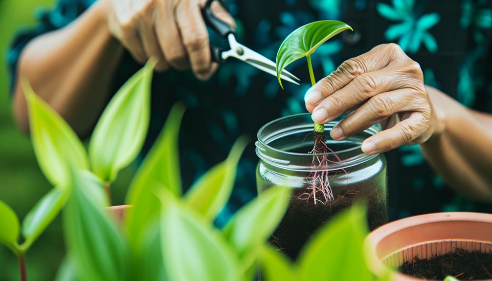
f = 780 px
[request] How much distance separates the camera from the green leafy plant at pixel (287, 57)?
1: 316 millimeters
2: 565 millimeters
[reply] 2: 565 millimeters
[request] How far apart, point to point, are the green leaf at pixel (154, 175) and the green leafy plant at pixel (287, 57)?
1: 481 millimeters
2: 207 millimeters
3: 316 millimeters
[reply] 2: 207 millimeters
[request] real length of the green leafy plant at pixel (287, 57)?
1: 129 millimeters
2: 248 millimeters
3: 67 millimeters
[reply] 1: 129 millimeters
